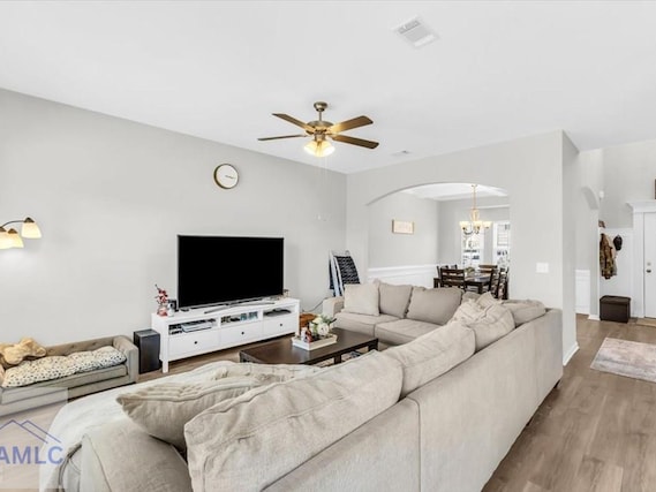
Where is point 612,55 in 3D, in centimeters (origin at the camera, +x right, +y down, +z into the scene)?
(201, -134, 241)

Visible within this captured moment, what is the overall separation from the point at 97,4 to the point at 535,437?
3958mm

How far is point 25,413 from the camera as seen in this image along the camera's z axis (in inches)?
113

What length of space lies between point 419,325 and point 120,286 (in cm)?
334

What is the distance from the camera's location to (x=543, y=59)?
8.12 feet

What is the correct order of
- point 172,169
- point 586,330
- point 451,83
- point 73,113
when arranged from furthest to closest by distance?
1. point 586,330
2. point 172,169
3. point 73,113
4. point 451,83

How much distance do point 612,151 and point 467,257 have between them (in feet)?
12.5

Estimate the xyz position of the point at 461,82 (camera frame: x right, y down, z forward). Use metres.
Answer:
(1.10, -1.35, 2.83)

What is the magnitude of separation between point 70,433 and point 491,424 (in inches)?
78.9

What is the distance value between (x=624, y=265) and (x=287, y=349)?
6.92 m

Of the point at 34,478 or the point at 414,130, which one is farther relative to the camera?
the point at 414,130

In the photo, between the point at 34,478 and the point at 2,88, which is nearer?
the point at 34,478

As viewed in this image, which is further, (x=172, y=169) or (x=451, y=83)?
(x=172, y=169)

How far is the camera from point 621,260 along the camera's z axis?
656cm

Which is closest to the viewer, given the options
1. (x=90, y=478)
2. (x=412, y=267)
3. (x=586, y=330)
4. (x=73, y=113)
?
(x=90, y=478)

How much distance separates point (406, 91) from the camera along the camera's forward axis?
3000 millimetres

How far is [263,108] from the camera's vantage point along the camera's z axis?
11.2ft

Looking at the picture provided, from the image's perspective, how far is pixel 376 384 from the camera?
1.26 meters

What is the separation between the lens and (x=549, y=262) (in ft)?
12.8

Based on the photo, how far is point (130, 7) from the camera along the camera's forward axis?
202 cm

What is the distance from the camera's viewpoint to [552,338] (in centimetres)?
300

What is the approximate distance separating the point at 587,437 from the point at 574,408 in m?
0.49

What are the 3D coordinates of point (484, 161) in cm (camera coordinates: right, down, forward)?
(205, -110, 447)
